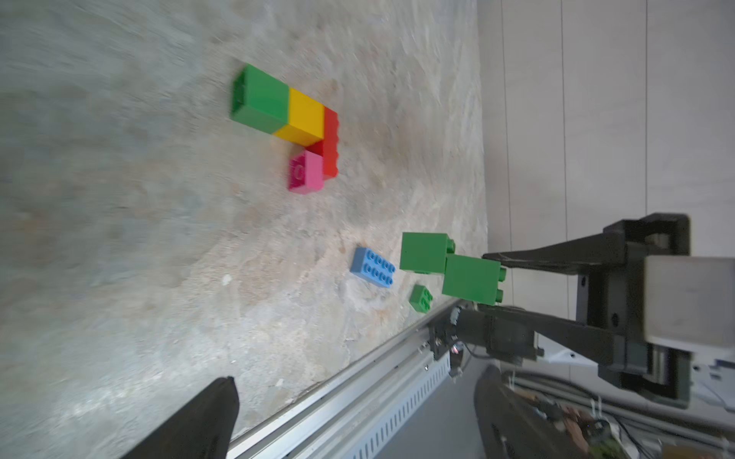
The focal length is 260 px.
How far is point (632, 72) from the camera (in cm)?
53.4
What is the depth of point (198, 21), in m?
0.198
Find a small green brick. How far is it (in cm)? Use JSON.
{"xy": [422, 298], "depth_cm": 40.4}
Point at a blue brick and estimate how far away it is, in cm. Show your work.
Location: (373, 268)
Endpoints: (367, 280), (379, 255)
Size in pixels = √((379 - 367)² + (280 - 255)²) = 28 px
Real size ≈ 3.3 cm
Depth = focal length × real size / size in pixels = 260 × 3.3 / 28 = 30.6 cm
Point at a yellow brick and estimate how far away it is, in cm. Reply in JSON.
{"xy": [302, 131], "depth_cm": 23.6}
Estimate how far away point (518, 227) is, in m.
0.701
